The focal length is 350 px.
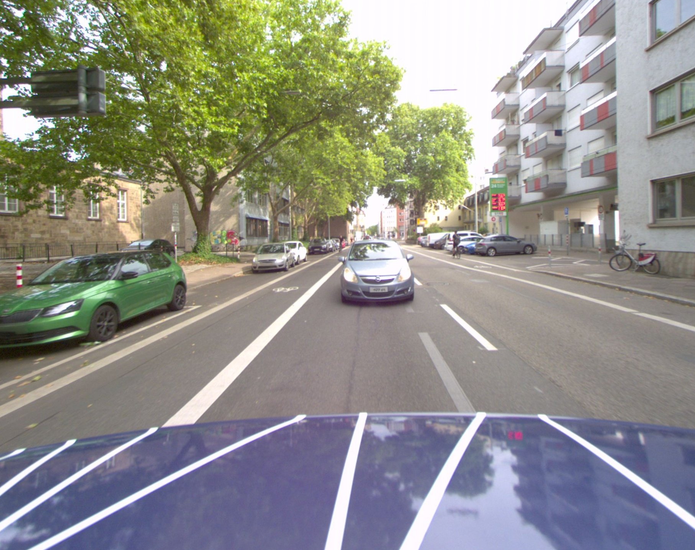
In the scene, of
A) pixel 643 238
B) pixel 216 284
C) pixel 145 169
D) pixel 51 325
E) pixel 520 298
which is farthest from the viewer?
pixel 145 169

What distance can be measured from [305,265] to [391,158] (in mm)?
46917

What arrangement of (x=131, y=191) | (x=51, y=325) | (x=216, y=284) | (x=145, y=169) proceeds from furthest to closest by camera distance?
1. (x=131, y=191)
2. (x=145, y=169)
3. (x=216, y=284)
4. (x=51, y=325)

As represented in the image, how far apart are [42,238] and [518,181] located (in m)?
39.6

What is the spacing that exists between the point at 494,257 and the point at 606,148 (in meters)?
9.23

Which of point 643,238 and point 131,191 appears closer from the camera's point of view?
point 643,238

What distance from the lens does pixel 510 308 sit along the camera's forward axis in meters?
7.62

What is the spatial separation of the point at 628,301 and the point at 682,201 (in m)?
6.79

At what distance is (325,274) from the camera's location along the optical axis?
15.9 m

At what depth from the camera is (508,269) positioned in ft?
52.4

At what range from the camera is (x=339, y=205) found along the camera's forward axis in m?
49.4

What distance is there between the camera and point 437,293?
9.57 metres

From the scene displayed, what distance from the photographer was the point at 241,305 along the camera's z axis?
9.24 metres

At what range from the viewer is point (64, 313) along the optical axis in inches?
215

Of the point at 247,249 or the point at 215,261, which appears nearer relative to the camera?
the point at 215,261

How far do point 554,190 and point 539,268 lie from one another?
43.9 feet

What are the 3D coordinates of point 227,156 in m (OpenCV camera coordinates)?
(-7.19, -7.21, 20.89)

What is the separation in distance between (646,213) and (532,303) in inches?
267

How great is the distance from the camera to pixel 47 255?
2693 cm

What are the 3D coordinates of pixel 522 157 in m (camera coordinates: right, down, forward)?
(16.23, -10.88, 30.56)

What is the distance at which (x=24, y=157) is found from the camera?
50.2ft

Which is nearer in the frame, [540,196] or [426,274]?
[426,274]

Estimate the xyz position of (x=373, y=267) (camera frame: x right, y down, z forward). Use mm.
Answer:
(609, -191, 7940)
